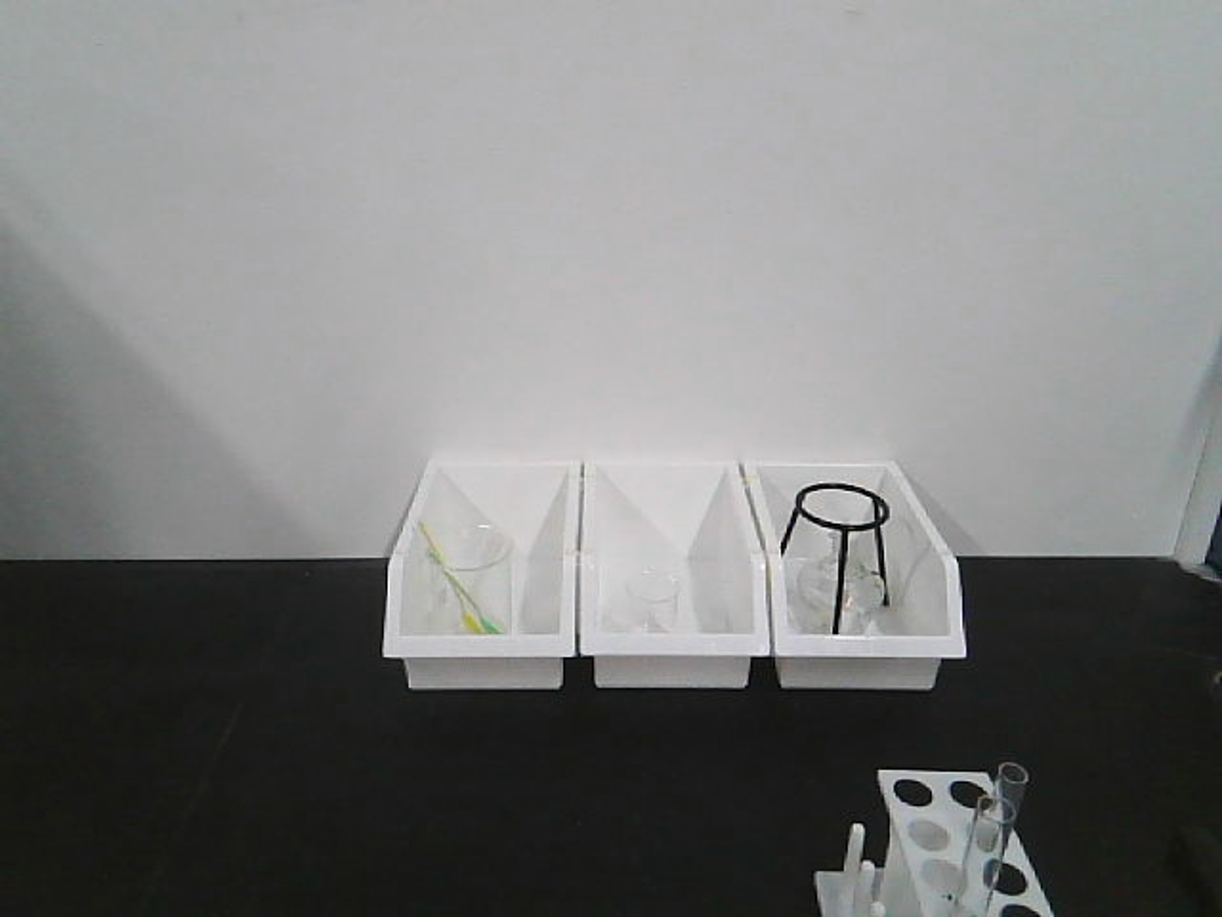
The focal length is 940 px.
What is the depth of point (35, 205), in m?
0.833
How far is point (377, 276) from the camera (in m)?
0.862
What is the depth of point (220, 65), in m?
0.794
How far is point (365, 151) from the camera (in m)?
0.823
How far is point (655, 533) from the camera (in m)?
0.966
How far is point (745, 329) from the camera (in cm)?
88.6
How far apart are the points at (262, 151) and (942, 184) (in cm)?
60.5
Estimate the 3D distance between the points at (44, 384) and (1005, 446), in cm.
94.3
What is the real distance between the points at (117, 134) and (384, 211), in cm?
23.5
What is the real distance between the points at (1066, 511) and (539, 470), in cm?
54.8
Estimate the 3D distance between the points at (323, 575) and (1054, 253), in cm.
77.5
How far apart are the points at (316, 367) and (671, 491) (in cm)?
36.6
